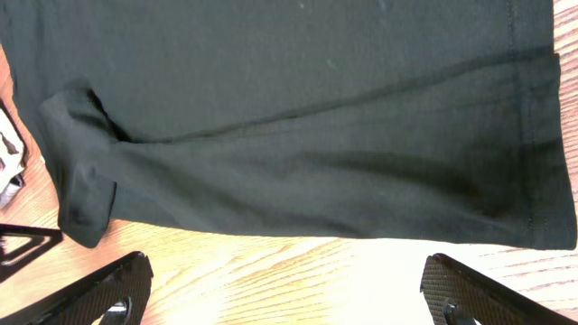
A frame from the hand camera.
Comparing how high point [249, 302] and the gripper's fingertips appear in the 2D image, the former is lower.
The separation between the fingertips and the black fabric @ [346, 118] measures 154 millimeters.
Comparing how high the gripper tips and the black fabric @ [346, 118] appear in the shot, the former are lower.
